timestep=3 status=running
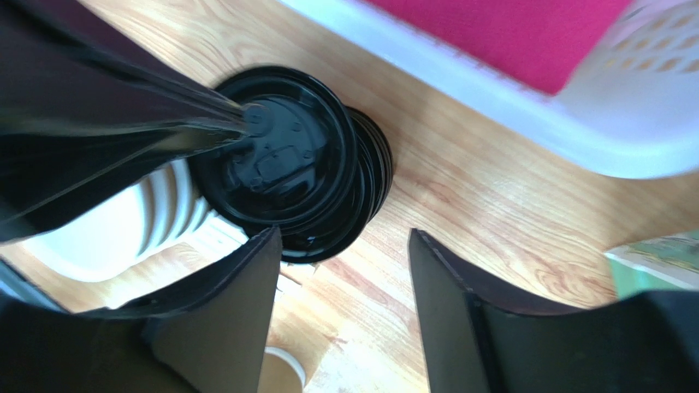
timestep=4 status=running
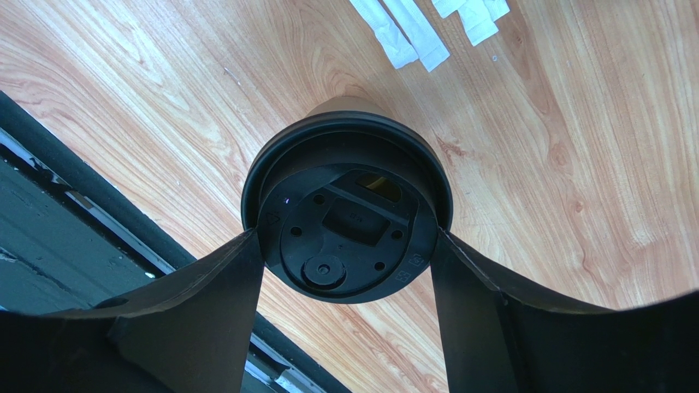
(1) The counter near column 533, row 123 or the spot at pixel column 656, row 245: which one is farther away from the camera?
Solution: the spot at pixel column 656, row 245
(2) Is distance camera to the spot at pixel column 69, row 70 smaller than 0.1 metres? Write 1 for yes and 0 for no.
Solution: 0
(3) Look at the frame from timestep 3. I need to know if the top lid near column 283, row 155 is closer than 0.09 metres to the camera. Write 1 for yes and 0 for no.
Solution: 0
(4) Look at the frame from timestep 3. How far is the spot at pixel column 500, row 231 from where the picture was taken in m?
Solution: 0.252 metres
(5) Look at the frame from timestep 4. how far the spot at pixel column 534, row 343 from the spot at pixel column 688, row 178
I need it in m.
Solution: 0.283 metres
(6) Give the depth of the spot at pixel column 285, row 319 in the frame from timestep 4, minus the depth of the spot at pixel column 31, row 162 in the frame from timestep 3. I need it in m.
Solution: 0.215 metres
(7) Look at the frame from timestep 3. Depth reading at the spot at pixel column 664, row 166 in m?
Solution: 0.127 metres
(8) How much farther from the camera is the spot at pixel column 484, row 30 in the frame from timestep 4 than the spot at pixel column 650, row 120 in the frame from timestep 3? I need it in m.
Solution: 0.060 metres
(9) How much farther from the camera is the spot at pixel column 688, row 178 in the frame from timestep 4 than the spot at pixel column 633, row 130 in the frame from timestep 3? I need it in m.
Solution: 0.113 metres
